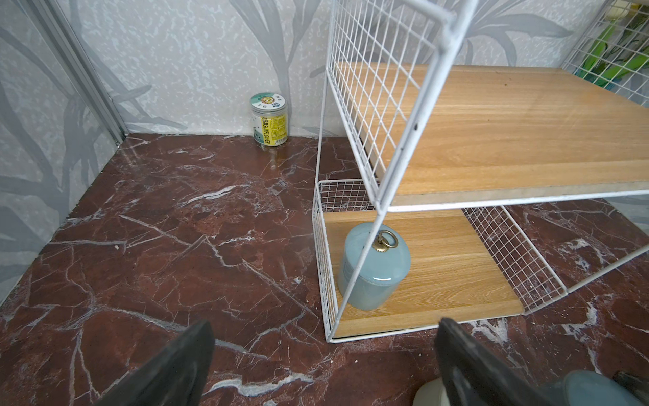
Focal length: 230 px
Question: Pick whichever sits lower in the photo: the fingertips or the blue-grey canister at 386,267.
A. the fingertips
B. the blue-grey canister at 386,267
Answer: A

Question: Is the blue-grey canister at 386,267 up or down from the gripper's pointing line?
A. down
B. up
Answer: A

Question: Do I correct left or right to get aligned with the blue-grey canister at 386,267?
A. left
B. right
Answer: B

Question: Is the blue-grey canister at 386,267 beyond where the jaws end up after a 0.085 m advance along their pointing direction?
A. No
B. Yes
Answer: B

